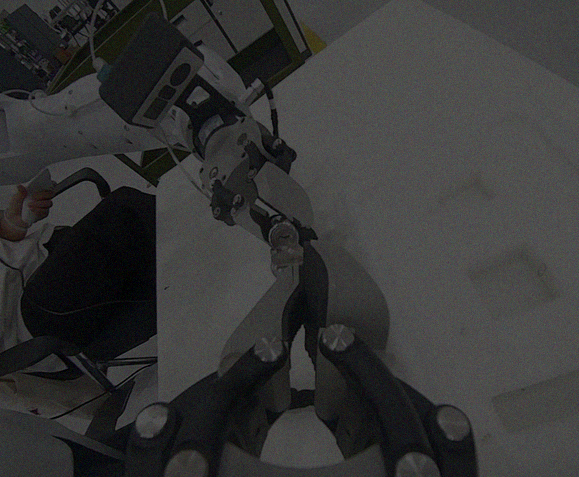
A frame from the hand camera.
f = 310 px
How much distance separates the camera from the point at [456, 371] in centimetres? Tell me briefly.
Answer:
The depth is 20.2 centimetres.
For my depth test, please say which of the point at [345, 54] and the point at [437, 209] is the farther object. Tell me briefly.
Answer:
The point at [345, 54] is more distant.
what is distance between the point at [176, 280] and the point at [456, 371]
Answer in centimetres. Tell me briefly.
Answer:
My estimate is 41.6 centimetres.
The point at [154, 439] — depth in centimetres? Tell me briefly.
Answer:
6.3 centimetres.
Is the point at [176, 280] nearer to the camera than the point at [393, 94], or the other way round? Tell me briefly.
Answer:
The point at [393, 94].
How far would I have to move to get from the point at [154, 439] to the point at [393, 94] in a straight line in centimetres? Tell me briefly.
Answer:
They're about 45.8 centimetres apart.
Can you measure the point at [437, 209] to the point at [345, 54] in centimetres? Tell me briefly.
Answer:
I'd say 37.8 centimetres.
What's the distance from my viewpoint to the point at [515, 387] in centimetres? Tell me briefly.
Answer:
I'd estimate 18.0 centimetres.
